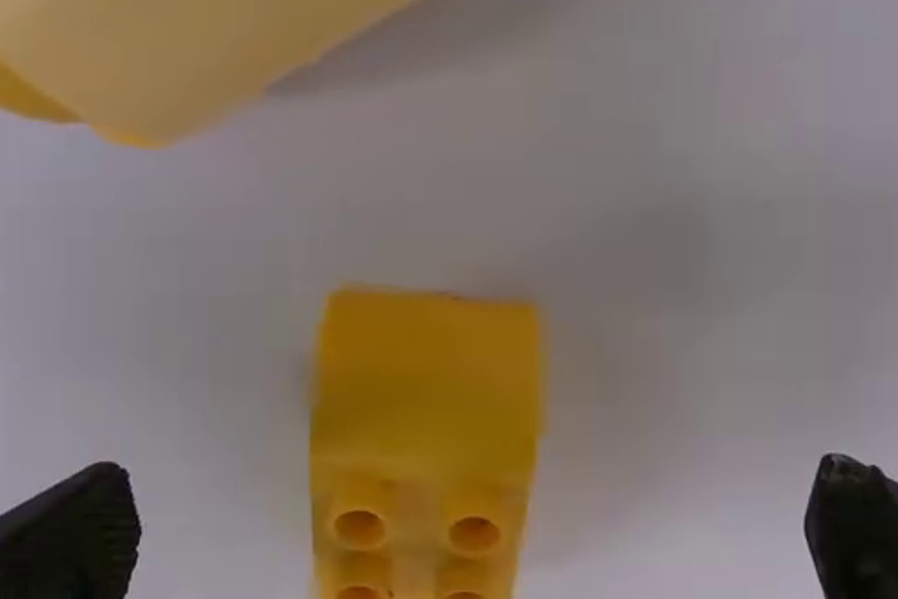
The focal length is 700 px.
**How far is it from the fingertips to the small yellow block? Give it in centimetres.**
1.3

